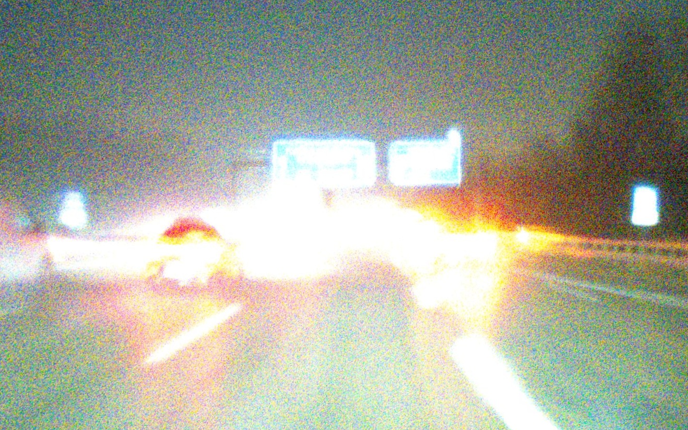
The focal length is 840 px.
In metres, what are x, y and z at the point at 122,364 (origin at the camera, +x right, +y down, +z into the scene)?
(-2.46, 1.58, 9.52)

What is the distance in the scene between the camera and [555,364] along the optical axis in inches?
372

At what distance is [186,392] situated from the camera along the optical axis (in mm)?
7903

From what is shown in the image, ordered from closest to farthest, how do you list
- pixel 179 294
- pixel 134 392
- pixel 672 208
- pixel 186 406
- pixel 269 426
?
pixel 269 426 < pixel 186 406 < pixel 134 392 < pixel 179 294 < pixel 672 208

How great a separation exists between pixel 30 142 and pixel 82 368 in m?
27.1

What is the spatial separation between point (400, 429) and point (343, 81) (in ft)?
235

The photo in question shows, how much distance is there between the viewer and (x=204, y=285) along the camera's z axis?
17.1m

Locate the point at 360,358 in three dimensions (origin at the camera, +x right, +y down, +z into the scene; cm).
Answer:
(19, 159, 972)

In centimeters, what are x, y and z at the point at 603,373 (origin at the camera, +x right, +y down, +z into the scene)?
(280, 163, 884)

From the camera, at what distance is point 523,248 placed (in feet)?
157

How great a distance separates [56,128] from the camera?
34801 mm

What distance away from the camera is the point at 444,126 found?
253 feet

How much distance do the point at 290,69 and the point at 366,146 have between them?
9509 millimetres

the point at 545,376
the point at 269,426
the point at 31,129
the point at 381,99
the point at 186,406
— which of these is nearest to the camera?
the point at 269,426

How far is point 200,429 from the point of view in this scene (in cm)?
650

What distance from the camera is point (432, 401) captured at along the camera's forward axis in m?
7.49

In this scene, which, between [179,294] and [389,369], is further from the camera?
[179,294]

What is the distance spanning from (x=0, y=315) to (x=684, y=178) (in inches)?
967

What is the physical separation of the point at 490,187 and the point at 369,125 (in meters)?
12.4

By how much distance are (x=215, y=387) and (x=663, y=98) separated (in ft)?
87.2

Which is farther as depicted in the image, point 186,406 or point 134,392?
point 134,392

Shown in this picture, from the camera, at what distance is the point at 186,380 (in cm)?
839
